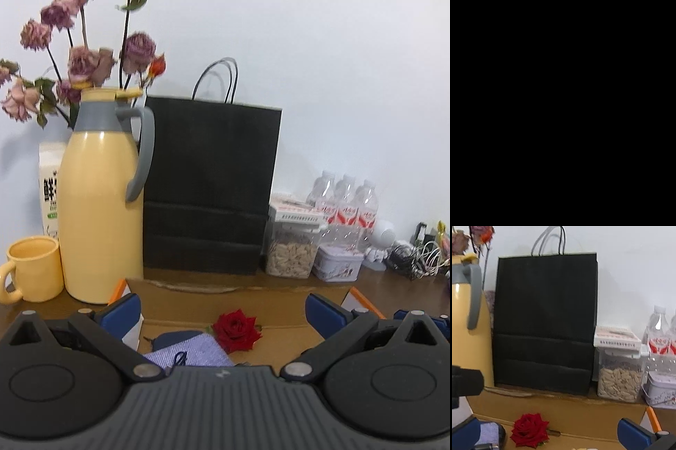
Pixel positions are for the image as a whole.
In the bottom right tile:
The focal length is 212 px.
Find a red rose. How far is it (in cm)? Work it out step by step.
Position in the image: (530, 430)
Edge pixels: (511, 431), (547, 431)
Apparent size = 547 - 511 = 36 px
Real size ≈ 5.4 cm
Depth = focal length · real size / apparent size = 212 · 5.4 / 36 = 31.8 cm
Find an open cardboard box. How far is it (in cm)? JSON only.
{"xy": [578, 414], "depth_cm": 32.0}
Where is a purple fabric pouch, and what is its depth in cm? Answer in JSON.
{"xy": [488, 434], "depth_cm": 26.6}
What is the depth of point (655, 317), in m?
0.485
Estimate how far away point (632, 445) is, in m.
0.106
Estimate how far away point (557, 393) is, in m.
0.504
